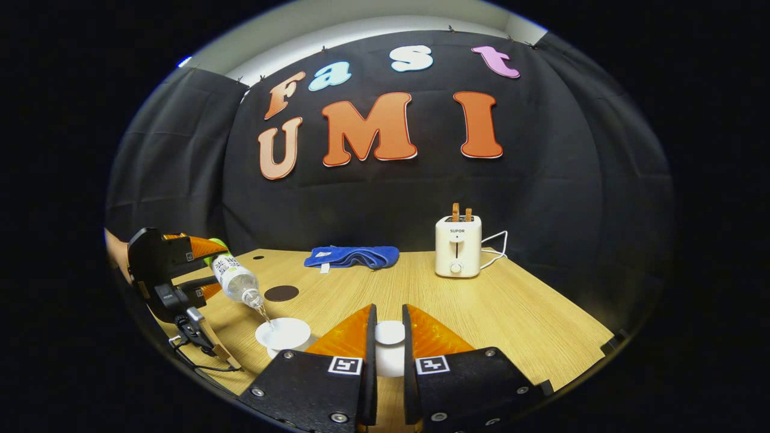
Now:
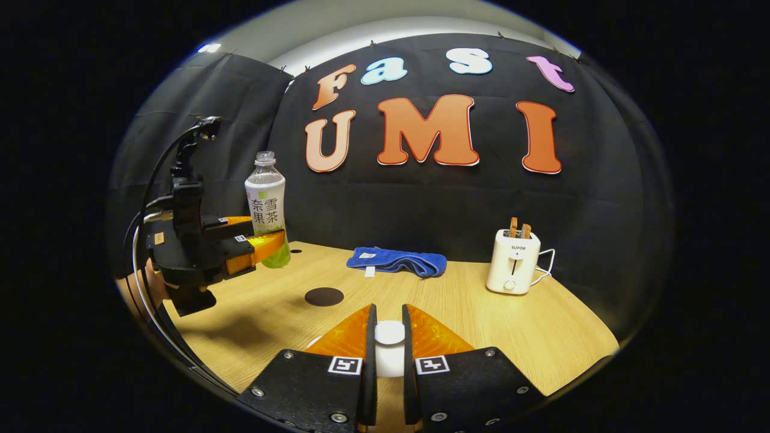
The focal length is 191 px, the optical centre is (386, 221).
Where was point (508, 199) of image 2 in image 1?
[450, 187]
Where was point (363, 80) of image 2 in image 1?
[311, 87]
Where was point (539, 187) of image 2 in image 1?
[482, 172]
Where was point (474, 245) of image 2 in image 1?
[423, 234]
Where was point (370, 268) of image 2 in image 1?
[325, 265]
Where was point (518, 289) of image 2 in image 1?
[466, 272]
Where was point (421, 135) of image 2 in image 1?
[362, 134]
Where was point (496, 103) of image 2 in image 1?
[434, 96]
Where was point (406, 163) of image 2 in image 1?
[350, 163]
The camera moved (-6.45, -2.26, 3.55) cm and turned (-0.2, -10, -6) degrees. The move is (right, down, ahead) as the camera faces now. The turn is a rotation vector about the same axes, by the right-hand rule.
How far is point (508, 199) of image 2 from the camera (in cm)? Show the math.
In image 1: (450, 187)
Lens distortion: too large to triangulate
Depth: about 51.9 cm
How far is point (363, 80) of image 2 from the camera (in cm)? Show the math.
In image 1: (311, 87)
Lens distortion: too large to triangulate
Depth: about 65.9 cm
